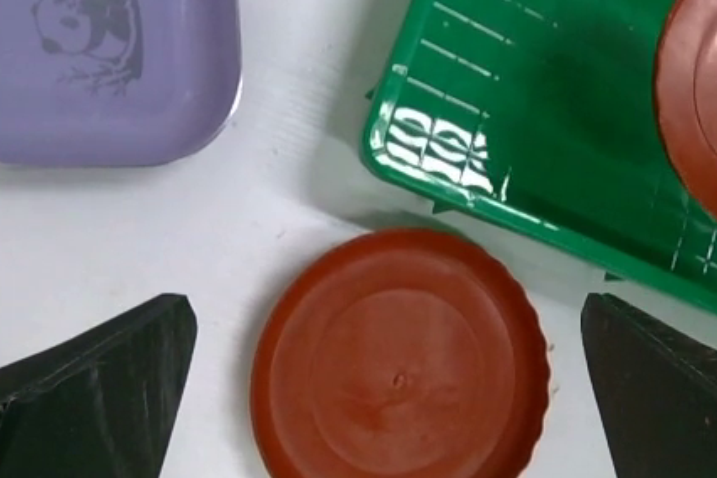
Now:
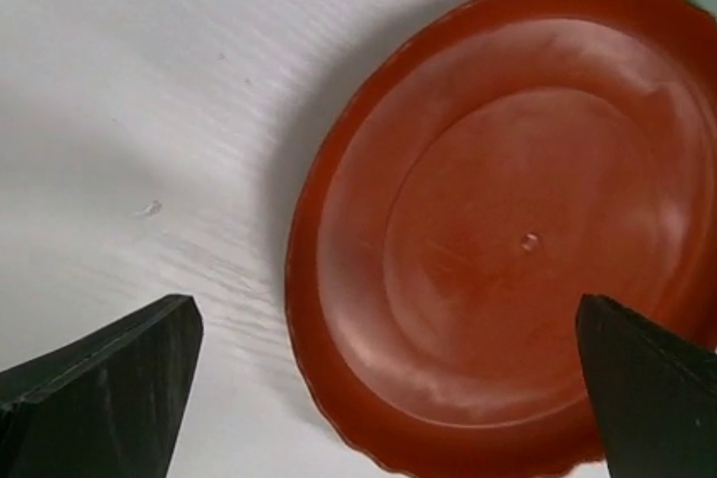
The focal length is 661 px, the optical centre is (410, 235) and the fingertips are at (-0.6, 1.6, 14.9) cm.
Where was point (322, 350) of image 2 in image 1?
[286, 471]
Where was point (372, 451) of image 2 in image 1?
out of view
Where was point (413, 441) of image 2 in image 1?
out of view
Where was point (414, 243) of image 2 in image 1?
[328, 395]
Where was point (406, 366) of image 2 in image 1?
[340, 476]
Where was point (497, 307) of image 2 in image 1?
[387, 426]
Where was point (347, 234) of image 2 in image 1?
[287, 398]
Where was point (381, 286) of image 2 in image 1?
[314, 426]
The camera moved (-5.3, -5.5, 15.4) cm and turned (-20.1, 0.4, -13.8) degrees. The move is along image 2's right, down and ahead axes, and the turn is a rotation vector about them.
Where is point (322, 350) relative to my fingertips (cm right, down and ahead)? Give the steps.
In image 1: (286, 471)
Lens distortion: small
Corrected for the turn = (286, 471) rotated by (20.1, -0.4, 13.8) degrees = (265, 198)
Disparity in y = 198 − 350 = -152 px
Pixels from centre = 198 − 235 = -37 px
Depth = (focal length × move down − pixels from centre × move ahead) ÷ disparity = (661 × (-5.5) − (-37) × 15.4) ÷ (-152) = (-3635.5 − (-569.8)) ÷ (-152) = -3065.7 ÷ (-152) = 20.2 cm
Right of the camera = (x − centre x) × depth ÷ focal length = (322 − 410) × 20.2 ÷ 661 = -2.7 cm
Down from the camera = (y − centre y) × depth ÷ focal length = (350 − 235) × 20.2 ÷ 661 = 3.5 cm
From the fingertips = (right, down, depth) − fingertips = (-2.7, 3.5, 20.2) − (-0.6, 1.6, 14.9) = (-2.1, 1.9, 5.3) cm
Would the fingertips close on that exact spot? no
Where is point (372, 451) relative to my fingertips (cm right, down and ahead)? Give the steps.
In image 1: out of view, so can't triangulate
Estimated depth ≈ 21.3 cm
Right of the camera = (x − centre x) × depth ÷ focal length = (372 − 410) × 21.3 ÷ 661 = -1.2 cm
Down from the camera = (y − centre y) × depth ÷ focal length = (451 − 235) × 21.3 ÷ 661 = 7.0 cm
From the fingertips = (right, down, depth) − fingertips = (-1.2, 7.0, 21.3) − (-0.6, 1.6, 14.9) = (-0.6, 5.4, 6.4) cm
Would the fingertips close on that exact spot? no
